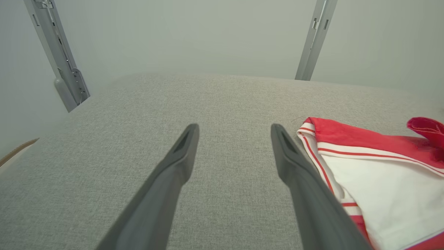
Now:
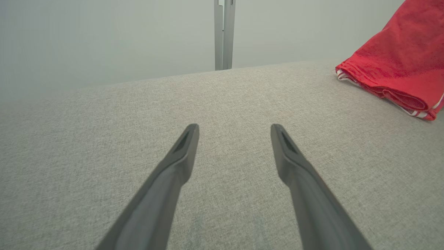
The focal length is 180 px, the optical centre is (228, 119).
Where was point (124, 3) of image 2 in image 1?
[241, 19]
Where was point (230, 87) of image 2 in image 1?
[316, 93]
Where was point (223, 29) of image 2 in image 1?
[311, 48]
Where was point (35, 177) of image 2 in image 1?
[203, 112]
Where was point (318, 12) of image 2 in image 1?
[411, 45]
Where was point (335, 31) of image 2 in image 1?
[427, 67]
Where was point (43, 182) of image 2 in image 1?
[208, 115]
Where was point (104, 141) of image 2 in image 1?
[236, 105]
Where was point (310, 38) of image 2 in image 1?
[397, 69]
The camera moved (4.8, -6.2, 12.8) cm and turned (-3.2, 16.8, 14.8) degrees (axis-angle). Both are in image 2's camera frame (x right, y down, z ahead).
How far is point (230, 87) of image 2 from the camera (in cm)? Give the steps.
In image 1: (316, 93)
Lens distortion: small
Corrected for the turn = (316, 93) rotated by (3.2, -16.8, -14.8) degrees = (249, 72)
Parallax in x = 249 - 230 = 19 px
Pixels from centre = 249 - 228 = 21 px
Depth = (focal length * move right - pixels from centre * move ahead) / parallax = (180 * 4.8 - 21 * 12.8) / 19 = (864 - 268.8) / 19 = 595.2 / 19 = 31.3 cm
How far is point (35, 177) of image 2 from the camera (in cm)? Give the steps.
In image 1: (203, 112)
Lens distortion: too large to triangulate
Estimated depth ≈ 16.2 cm
